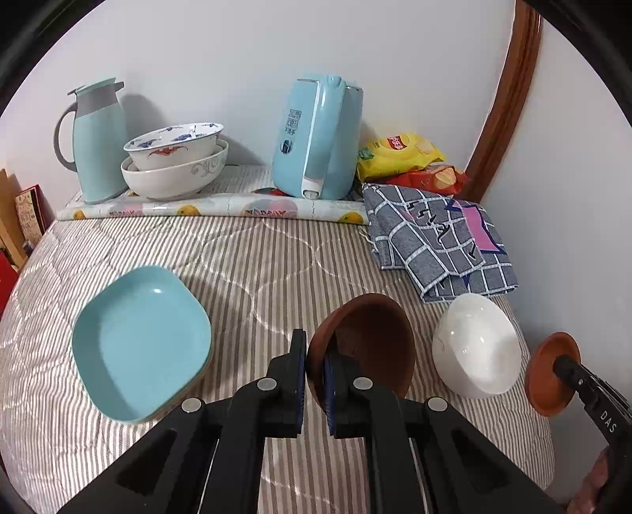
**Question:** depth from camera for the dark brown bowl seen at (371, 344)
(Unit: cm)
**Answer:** 14

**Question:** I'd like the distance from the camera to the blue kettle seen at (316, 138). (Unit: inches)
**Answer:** 10

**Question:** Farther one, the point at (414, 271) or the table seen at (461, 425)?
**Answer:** point at (414, 271)

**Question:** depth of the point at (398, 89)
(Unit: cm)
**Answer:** 37

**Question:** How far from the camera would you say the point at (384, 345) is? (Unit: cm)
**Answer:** 14

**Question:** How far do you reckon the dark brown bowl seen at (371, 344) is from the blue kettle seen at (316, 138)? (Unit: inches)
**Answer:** 10

